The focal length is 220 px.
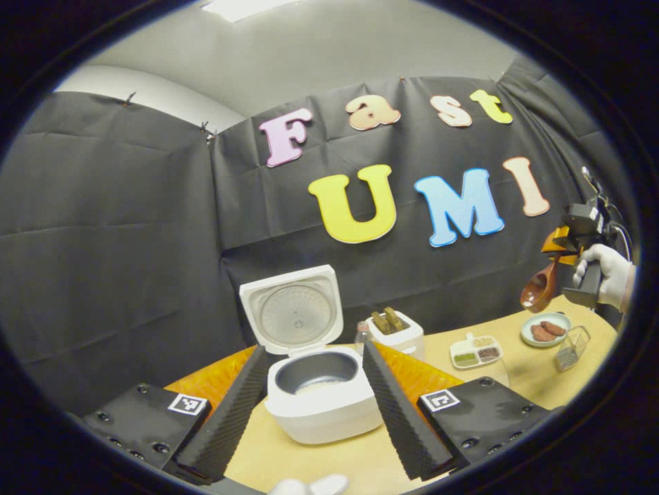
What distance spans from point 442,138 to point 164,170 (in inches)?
50.90

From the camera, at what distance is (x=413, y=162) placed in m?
0.81

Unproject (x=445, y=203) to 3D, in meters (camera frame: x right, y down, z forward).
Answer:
(0.472, -0.201, 0.781)

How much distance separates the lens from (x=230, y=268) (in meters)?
1.00

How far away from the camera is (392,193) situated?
32.96 inches

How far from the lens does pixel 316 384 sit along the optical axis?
20.43 inches

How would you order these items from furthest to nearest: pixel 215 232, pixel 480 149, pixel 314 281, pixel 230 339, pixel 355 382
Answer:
1. pixel 215 232
2. pixel 230 339
3. pixel 480 149
4. pixel 314 281
5. pixel 355 382

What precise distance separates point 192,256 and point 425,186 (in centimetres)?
105.8

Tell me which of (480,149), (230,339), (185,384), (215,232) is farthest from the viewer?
(215,232)

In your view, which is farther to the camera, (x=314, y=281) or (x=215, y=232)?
(x=215, y=232)

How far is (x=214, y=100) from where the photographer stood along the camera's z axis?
6.311ft

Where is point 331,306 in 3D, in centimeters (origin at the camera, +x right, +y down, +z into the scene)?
(0.8, 18.2, 58.1)

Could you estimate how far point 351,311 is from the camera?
2.909ft

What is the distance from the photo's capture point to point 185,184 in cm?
89.1

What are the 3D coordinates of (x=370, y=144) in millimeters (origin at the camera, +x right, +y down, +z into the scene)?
(190, -513, 862)

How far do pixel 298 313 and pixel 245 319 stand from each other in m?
0.57

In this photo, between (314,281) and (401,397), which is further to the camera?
(314,281)

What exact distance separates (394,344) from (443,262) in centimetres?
47.9

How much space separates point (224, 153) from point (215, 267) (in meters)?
0.75

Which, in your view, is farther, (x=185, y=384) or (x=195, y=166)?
(x=195, y=166)

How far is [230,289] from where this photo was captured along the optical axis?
39.79 inches

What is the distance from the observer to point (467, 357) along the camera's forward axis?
47.8 cm

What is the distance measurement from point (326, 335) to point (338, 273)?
35.2 cm
